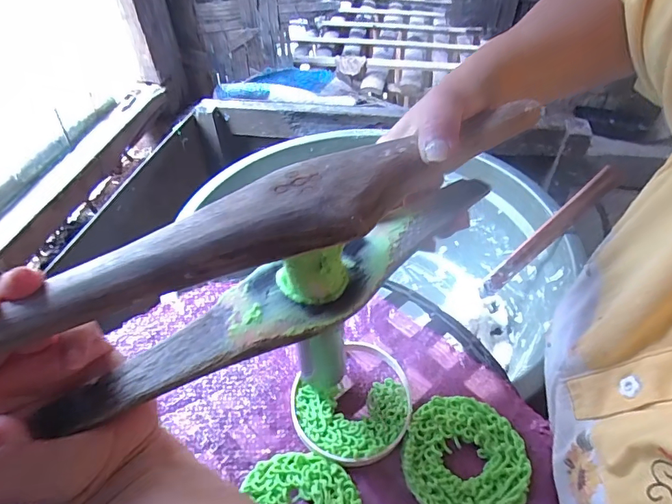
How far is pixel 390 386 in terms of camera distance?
0.327 metres

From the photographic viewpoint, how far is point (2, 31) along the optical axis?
2.535 ft

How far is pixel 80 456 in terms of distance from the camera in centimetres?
19.0

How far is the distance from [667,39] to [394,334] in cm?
26.8

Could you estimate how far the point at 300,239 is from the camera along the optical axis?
202mm

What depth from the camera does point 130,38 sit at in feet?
2.344

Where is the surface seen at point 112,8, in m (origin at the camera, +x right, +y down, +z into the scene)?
(-0.353, -0.385, 0.693)

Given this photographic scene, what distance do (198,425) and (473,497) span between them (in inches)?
7.44

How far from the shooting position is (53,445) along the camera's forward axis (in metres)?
0.186

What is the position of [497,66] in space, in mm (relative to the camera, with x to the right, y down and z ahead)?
(106, -122, 289)

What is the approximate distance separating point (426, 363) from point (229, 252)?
0.207 meters

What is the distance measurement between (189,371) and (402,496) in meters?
0.162

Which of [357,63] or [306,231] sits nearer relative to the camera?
[306,231]

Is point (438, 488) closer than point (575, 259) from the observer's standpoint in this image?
Yes

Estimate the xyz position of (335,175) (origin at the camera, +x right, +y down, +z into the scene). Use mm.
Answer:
(0, -38, 220)

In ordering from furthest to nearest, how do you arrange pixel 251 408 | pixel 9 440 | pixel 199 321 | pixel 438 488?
pixel 251 408
pixel 438 488
pixel 199 321
pixel 9 440

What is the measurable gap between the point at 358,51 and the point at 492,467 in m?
0.802

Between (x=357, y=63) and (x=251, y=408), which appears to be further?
(x=357, y=63)

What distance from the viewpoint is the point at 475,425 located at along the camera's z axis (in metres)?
0.299

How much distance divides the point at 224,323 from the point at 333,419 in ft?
0.400

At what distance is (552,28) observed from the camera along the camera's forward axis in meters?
0.313

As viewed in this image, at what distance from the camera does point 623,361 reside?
252mm

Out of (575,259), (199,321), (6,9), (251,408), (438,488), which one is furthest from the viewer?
(6,9)
